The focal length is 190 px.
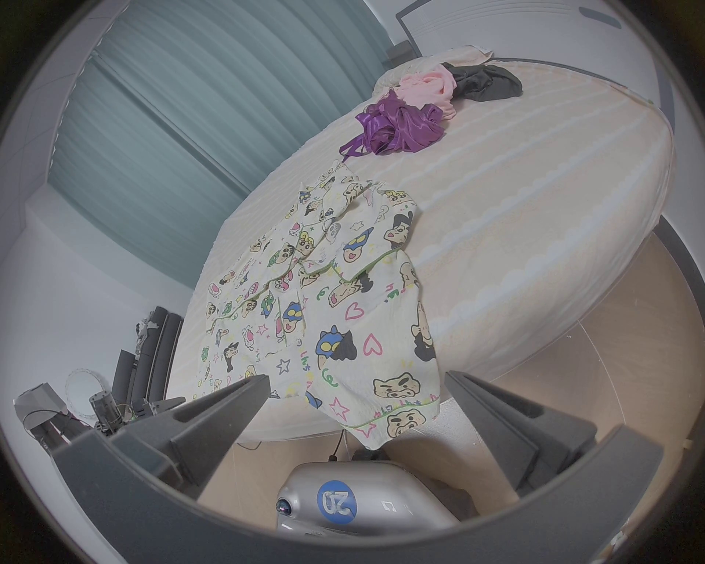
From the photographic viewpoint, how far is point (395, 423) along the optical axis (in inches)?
6.71

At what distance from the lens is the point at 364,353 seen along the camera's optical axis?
190mm

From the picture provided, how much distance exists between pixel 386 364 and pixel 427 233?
0.515 ft

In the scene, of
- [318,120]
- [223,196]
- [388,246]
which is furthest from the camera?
[223,196]

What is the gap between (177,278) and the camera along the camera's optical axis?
6.167 feet

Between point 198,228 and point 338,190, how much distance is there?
1993mm

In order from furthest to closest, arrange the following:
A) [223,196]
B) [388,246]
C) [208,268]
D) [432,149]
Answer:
[223,196] → [208,268] → [432,149] → [388,246]

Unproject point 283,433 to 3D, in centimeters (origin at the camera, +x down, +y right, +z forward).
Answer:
(27.9, -12.7, 28.1)

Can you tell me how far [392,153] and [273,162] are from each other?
1.438 m

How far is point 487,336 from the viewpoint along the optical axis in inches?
5.93

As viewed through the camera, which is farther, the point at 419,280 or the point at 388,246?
the point at 388,246

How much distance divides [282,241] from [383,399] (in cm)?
38.9

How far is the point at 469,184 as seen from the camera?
0.215 metres

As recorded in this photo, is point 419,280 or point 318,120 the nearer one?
point 419,280

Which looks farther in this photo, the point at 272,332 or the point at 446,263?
the point at 272,332

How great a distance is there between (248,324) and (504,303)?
385mm

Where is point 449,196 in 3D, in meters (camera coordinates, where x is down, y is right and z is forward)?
(-0.114, 0.131, 0.224)

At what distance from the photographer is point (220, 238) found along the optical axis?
1.080 metres

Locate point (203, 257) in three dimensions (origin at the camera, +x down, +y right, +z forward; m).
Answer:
(-0.282, -1.688, 1.811)

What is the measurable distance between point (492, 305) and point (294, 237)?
373 mm

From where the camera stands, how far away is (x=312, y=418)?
0.731 feet

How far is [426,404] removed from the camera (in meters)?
0.165

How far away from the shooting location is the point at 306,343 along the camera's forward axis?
0.232 meters
